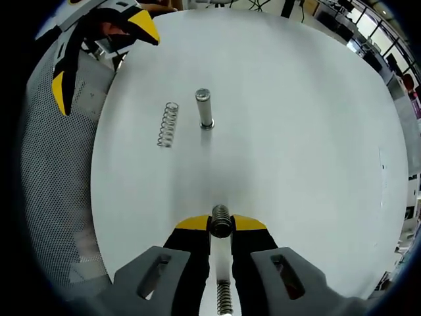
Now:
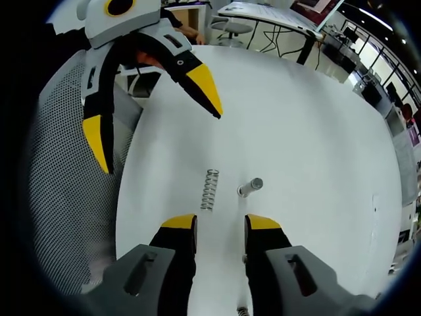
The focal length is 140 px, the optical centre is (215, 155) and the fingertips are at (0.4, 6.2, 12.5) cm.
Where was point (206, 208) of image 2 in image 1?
[164, 145]
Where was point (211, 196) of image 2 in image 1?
[170, 131]
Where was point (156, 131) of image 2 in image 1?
[126, 88]
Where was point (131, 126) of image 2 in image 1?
[105, 90]
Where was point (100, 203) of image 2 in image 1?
[78, 164]
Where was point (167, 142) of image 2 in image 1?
[136, 95]
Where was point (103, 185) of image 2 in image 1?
[80, 147]
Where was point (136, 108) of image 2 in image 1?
[111, 75]
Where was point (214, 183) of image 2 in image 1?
[173, 118]
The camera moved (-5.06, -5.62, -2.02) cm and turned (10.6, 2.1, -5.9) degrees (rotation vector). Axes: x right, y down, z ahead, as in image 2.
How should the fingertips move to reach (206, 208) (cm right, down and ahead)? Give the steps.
Same point in image 1: (164, 145)
Lens distortion: small
Without the rotation = (164, 145) rotated by (-10.6, -2.1, 5.9) degrees = (158, 165)
Shift in x = 158 - 206 = -48 px
Pixels from centre = 158 - 215 = -57 px
Depth = (focal length × move right - pixels from centre × move ahead) / shift = (140 × (-5.06) - (-57) × (-2.02)) / (-48) = (-708.4 - 115.14) / (-48) = -823.54 / (-48) = 17.2 cm
Right of the camera ≈ -1.2 cm
Down from the camera ≈ 6.8 cm
From the fingertips = (right, down, depth) - fingertips = (-1.2, 6.8, 17.2) - (0.4, 6.2, 12.5) = (-1.6, 0.6, 4.7) cm
Is that point where the fingertips would close? no
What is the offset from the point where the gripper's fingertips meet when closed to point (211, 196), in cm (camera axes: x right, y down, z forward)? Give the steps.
Same point in image 1: (170, 131)
Lens distortion: small
Without the rotation = (170, 131) rotated by (-10.6, -2.1, 5.9) degrees = (166, 152)
Shift in x = 166 - 211 = -45 px
Pixels from centre = 166 - 215 = -49 px
Depth = (focal length × move right - pixels from centre × move ahead) / shift = (140 × (-5.06) - (-49) × (-2.02)) / (-45) = (-708.4 - 98.98) / (-45) = -807.38 / (-45) = 17.9 cm
Right of the camera ≈ -0.6 cm
Down from the camera ≈ 5.4 cm
From the fingertips = (right, down, depth) - fingertips = (-0.6, 5.4, 17.9) - (0.4, 6.2, 12.5) = (-1.0, -0.8, 5.4) cm
Is that point where the fingertips would close? no
